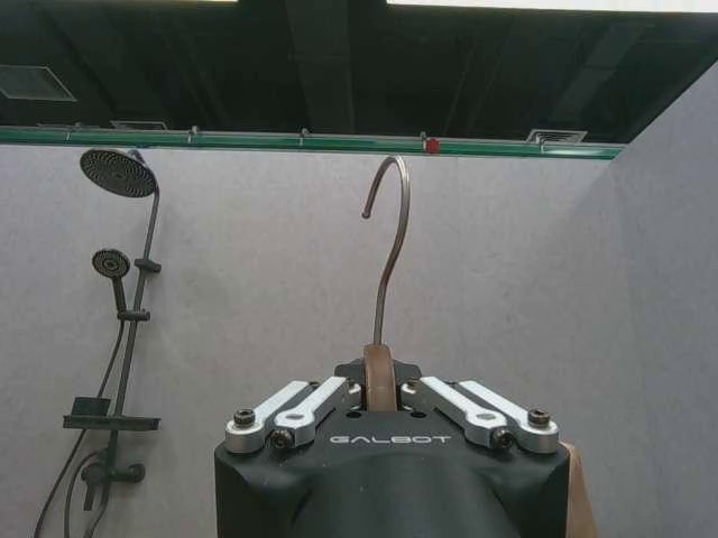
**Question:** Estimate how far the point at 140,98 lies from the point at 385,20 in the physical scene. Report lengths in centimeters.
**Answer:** ~235.6 centimeters

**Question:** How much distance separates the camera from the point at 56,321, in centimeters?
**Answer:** ~160.8 centimeters

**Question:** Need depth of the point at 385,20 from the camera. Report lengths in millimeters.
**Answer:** ~3318 millimeters

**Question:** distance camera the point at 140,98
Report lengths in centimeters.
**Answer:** ~404.8 centimeters

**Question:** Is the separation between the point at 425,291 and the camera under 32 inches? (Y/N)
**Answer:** N

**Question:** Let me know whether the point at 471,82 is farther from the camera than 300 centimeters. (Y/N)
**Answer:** Y

